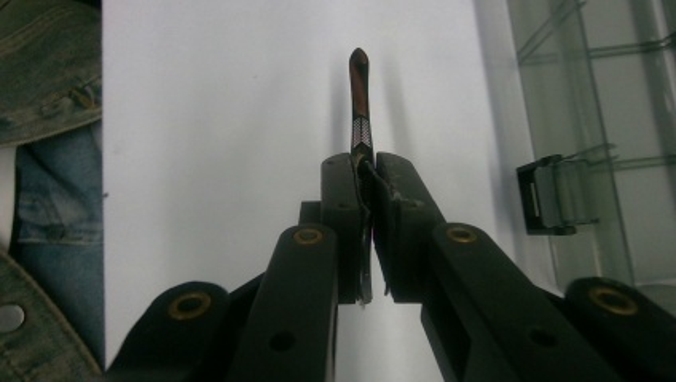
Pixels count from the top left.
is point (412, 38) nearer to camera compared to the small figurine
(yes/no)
This photo doesn't show any small figurine.

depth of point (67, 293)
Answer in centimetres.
About 24.1 centimetres.

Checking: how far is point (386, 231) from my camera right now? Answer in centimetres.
Around 8.7 centimetres.

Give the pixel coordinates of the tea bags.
The camera can't see the tea bags from here.

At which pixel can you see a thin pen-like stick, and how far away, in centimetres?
(359, 88), 11.7 centimetres

